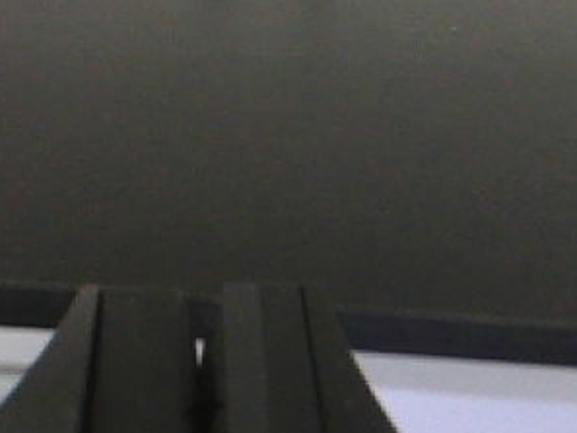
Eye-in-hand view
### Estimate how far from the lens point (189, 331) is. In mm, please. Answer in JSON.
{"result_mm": 112}

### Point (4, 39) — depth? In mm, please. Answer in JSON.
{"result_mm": 666}

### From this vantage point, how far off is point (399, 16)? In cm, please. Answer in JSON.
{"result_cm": 86.0}

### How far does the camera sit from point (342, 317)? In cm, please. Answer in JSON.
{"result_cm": 45.2}

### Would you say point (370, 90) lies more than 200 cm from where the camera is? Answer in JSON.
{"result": false}

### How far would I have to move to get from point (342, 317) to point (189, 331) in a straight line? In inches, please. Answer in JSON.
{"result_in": 13.5}

